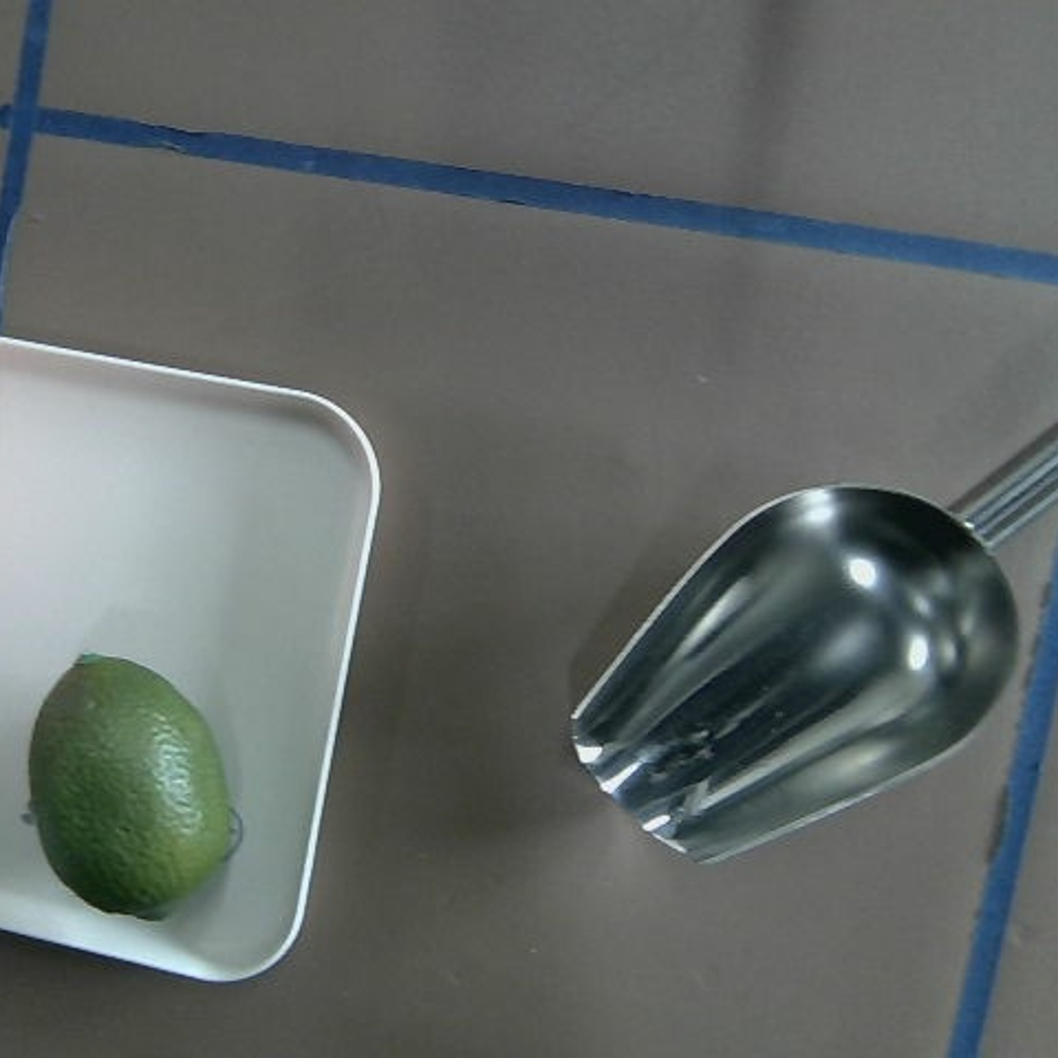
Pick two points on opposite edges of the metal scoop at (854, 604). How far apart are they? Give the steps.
Actual span ~ 9.8 cm
Edge pixels: (803, 492), (927, 763)
Apparent span = sqrt((927 - 803)**2 + (763 - 492)**2) = 298 px
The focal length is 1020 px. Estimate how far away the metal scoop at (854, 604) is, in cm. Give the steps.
Distance = focal length * actual span / apparent span = 1020 * 9.8 / 298 = 33.5 cm
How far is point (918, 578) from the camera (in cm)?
32.6
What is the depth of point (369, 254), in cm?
37.9
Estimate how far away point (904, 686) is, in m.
0.334
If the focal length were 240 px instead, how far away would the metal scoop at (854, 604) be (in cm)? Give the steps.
Distance = focal length * actual span / apparent span = 240 * 9.8 / 298 = 7.9 cm
